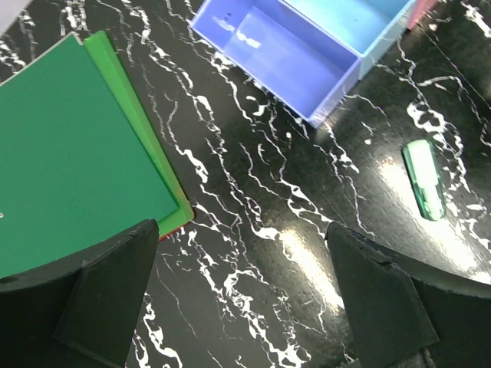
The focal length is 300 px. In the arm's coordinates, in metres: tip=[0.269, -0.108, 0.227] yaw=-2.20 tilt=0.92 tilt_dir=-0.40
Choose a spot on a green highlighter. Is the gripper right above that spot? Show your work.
Green highlighter: pixel (423, 178)
Spot straight below the gripper: (298, 206)
Gap right in the picture: about 0.132 m
Gap up in the picture: about 0.033 m
Picture right, in the arm's axes = (cos(yaw), sin(yaw)) = (cos(-2.20), sin(-2.20)) = (-0.589, -0.808)
Picture up, in the arm's axes = (-sin(yaw), cos(yaw)) = (0.808, -0.589)
Move = gap right * picture right + gap up * picture up = 0.132 * (-0.589, -0.808) + 0.033 * (0.808, -0.589) = (-0.051, -0.126) m
Goal = tip + move = (0.269, -0.108) + (-0.051, -0.126) = (0.218, -0.234) m
Length of the move = sqrt((-0.051)^2 + (-0.126)^2) = 0.136 m
Lined up (within 0.02 m)? 0.136 >= 0.02, so no
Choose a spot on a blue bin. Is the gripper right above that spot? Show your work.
Blue bin: pixel (291, 54)
Spot straight below the gripper: (298, 206)
Gap right in the picture: about -0.008 m
Gap up in the picture: about 0.182 m
Picture right, in the arm's axes = (cos(yaw), sin(yaw)) = (cos(-2.20), sin(-2.20)) = (-0.589, -0.808)
Picture up, in the arm's axes = (-sin(yaw), cos(yaw)) = (0.808, -0.589)
Move = gap right * picture right + gap up * picture up = -0.008 * (-0.589, -0.808) + 0.182 * (0.808, -0.589) = (0.152, -0.101) m
Goal = tip + move = (0.269, -0.108) + (0.152, -0.101) = (0.421, -0.209) m
Length of the move = sqrt(0.152^2 + (-0.101)^2) = 0.182 m
Lined up (within 0.02 m)? 0.182 >= 0.02, so no
